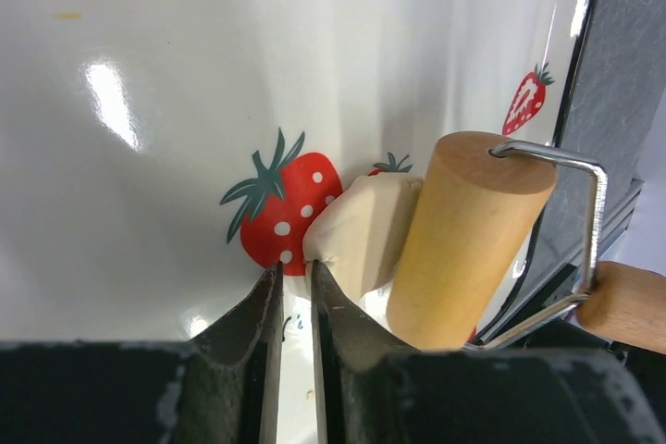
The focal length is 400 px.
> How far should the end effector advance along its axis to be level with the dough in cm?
1.3 cm
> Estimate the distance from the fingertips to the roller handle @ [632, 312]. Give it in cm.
12.0 cm
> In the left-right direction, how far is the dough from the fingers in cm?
Right 2.2 cm
